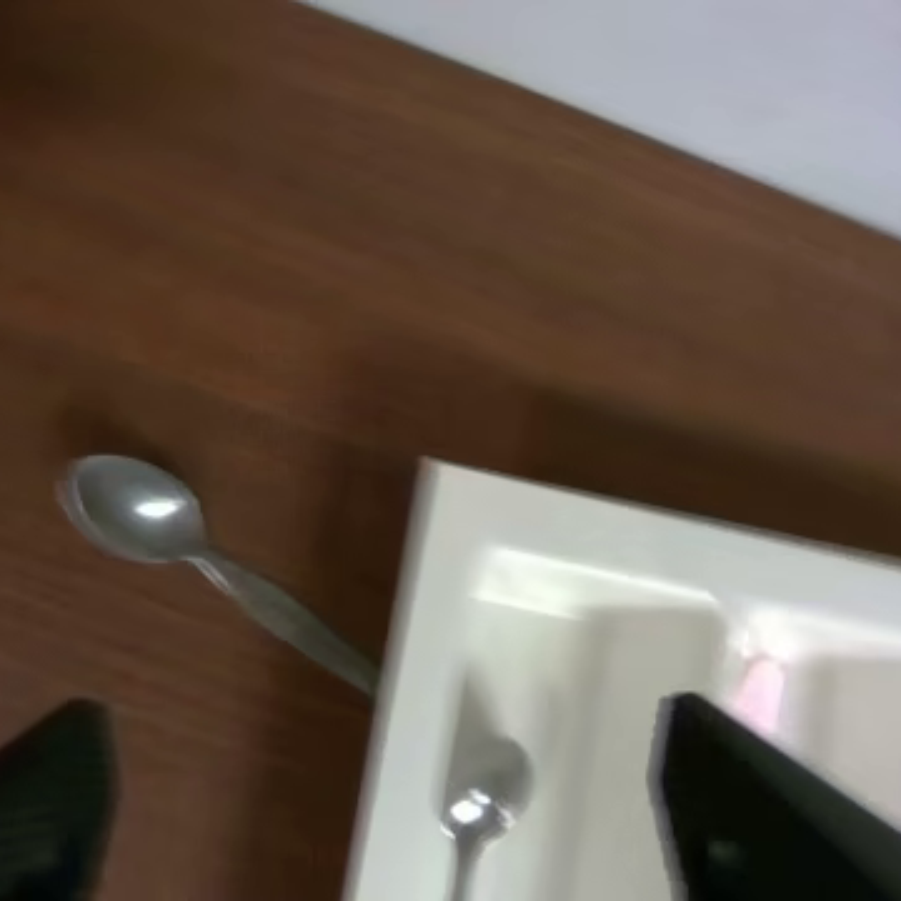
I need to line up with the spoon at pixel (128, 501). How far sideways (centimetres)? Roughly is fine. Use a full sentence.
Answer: Lining my fingers up with the spoon at pixel (128, 501) takes a sideways move of 8 cm to the left.
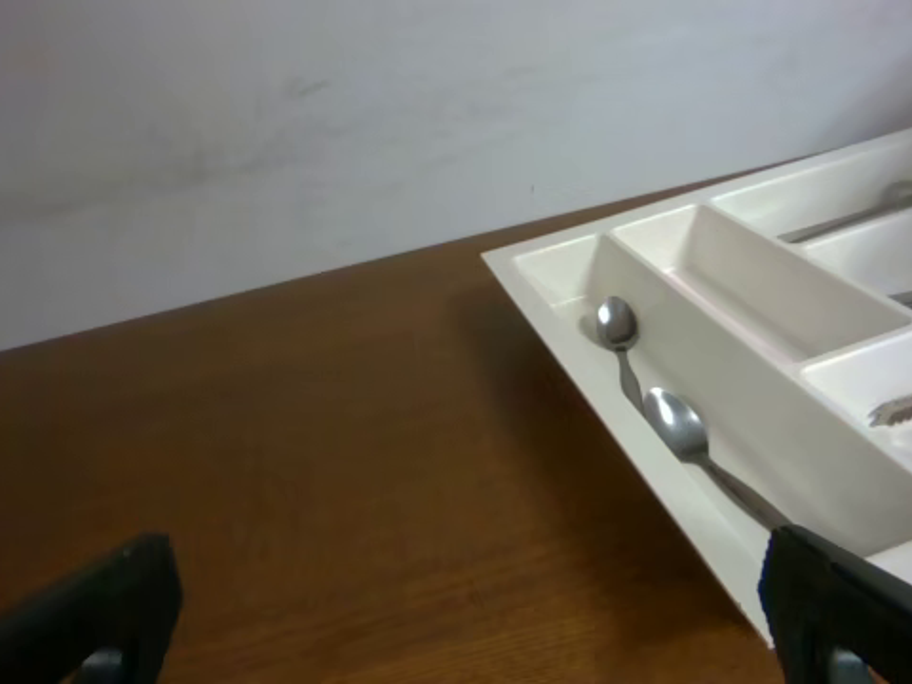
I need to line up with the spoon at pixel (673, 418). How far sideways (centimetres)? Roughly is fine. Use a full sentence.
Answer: Lining my fingers up with the spoon at pixel (673, 418) takes a sideways move of 11 cm to the right.
